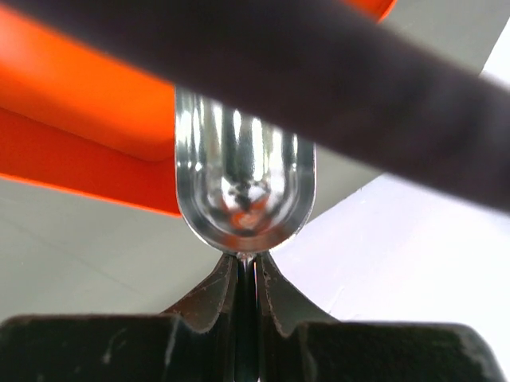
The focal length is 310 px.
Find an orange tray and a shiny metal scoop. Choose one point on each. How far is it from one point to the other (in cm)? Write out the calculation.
Orange tray: pixel (88, 119), depth ≈ 18.1 cm
Shiny metal scoop: pixel (245, 173), depth ≈ 12.4 cm
Gap across the image ≈ 10.0 cm
Depth gap = 18.1 - 12.4 = 5.7 cm
Straight-line distance = √(gap across the image² + depth gap²) = √(10.0² + 5.7²) = 11.5 cm
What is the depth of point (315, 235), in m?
0.481
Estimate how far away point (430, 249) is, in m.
0.449
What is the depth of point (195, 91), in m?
0.125
